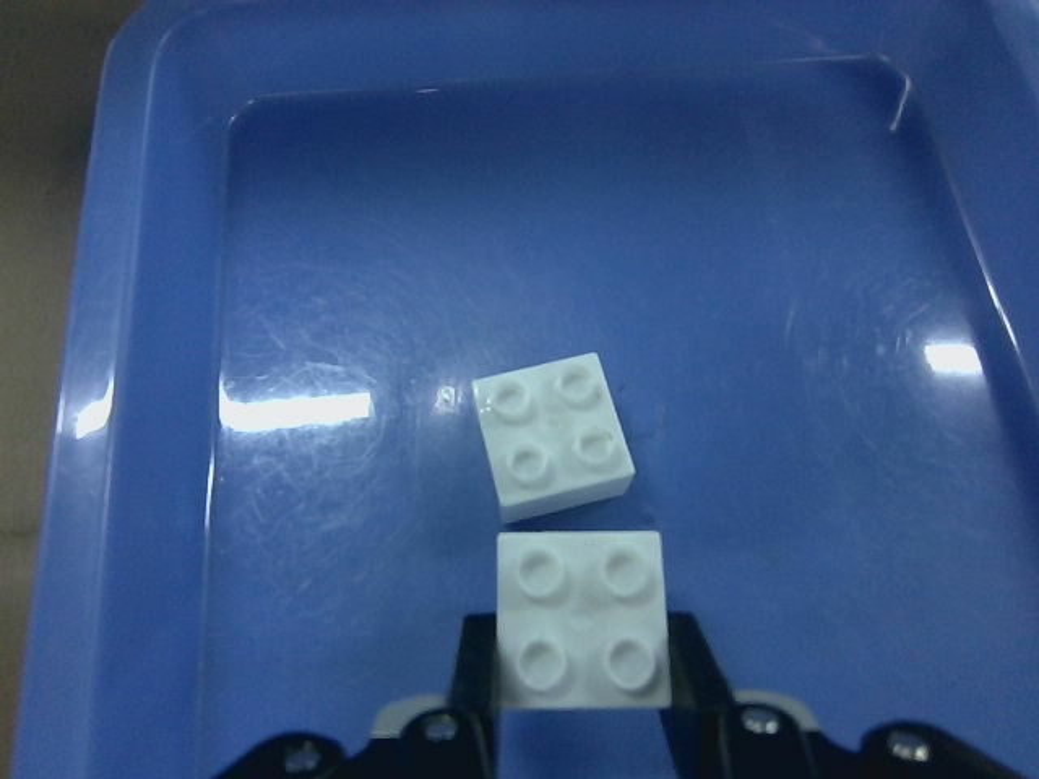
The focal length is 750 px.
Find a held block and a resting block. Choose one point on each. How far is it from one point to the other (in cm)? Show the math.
Held block: pixel (583, 620), depth ~ 14.6 cm
Resting block: pixel (556, 435), depth ~ 17.9 cm
Offset across the image ~ 3.4 cm
Depth offset = 17.9 - 14.6 = 3.3 cm
Straight-line distance = sqrt(offset across the image**2 + depth offset**2) = sqrt(3.4**2 + 3.3**2) = 4.7 cm
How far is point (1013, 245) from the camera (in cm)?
20.9
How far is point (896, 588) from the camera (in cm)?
18.3
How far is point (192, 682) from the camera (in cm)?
17.2
